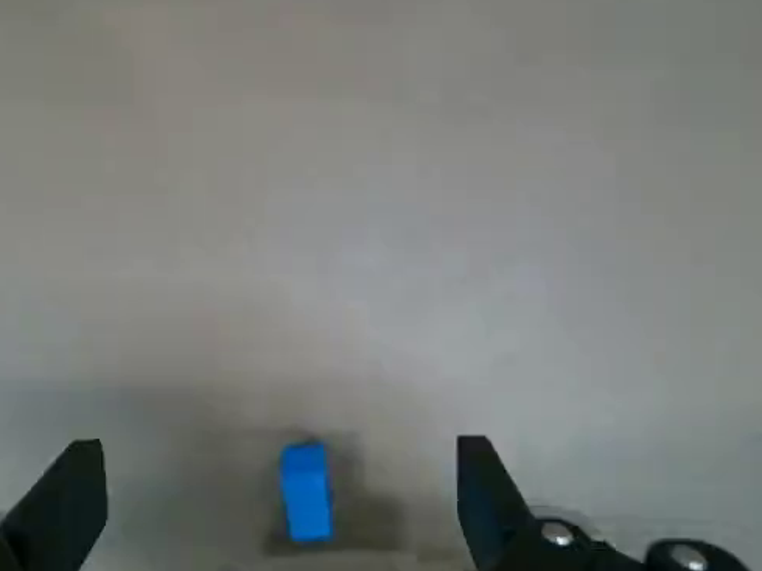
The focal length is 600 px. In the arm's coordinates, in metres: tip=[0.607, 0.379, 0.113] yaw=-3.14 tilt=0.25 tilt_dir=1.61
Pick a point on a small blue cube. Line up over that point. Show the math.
Small blue cube: pixel (305, 483)
Going straight down, the gripper lands at: (297, 268)
Offset right in the picture ≈ 0.003 m
Offset up in the picture ≈ -0.090 m
Picture right, in the arm's axes = (cos(yaw), sin(yaw)) = (cos(-3.14), sin(-3.14)) = (-1.000, -0.002)
Picture up, in the arm's axes = (-sin(yaw), cos(yaw)) = (0.002, -1.000)
Move = offset right × picture right + offset up × picture up = 0.003 × (-1.000, -0.002) + (-0.090) × (0.002, -1.000) = (-0.003, 0.090) m
Target = tip + move = (0.607, 0.379) + (-0.003, 0.090) = (0.604, 0.469) m
Distance to move = √((-0.003)² + 0.090²) = 0.090 m
Lined up to begin with (within 0.02 m)? 0.090 ≥ 0.02, so no
